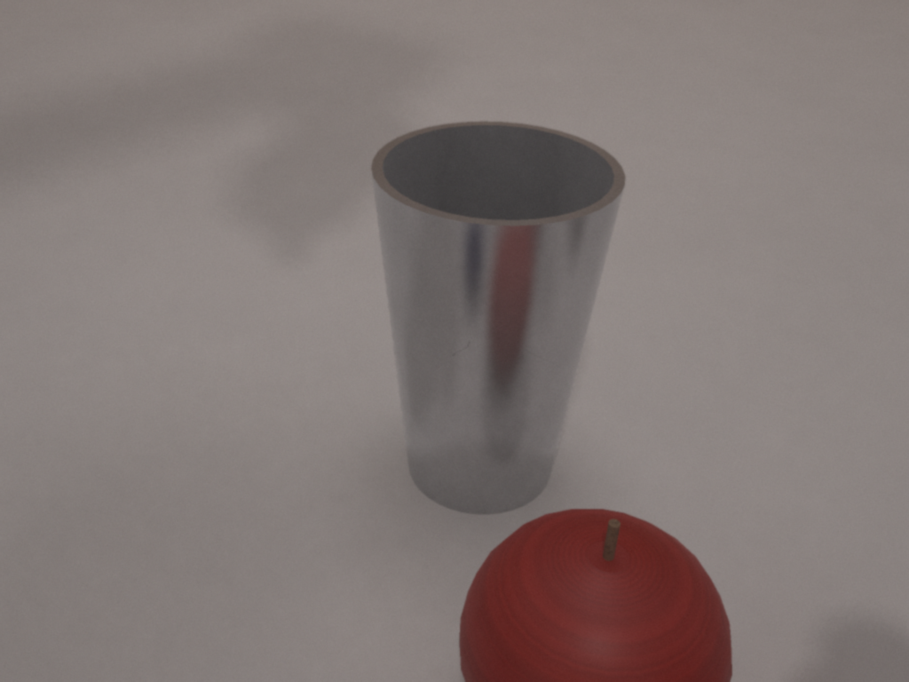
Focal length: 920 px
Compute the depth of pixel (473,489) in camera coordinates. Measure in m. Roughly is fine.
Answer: approximately 0.28 m
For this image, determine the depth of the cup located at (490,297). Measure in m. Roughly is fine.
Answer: approximately 0.23 m
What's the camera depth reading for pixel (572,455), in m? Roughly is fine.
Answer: approximately 0.31 m
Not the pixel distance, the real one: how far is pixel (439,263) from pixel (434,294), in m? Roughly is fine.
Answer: approximately 0.01 m
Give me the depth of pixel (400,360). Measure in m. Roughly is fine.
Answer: approximately 0.27 m
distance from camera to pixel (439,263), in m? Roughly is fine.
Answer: approximately 0.23 m
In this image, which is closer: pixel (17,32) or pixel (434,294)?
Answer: pixel (434,294)
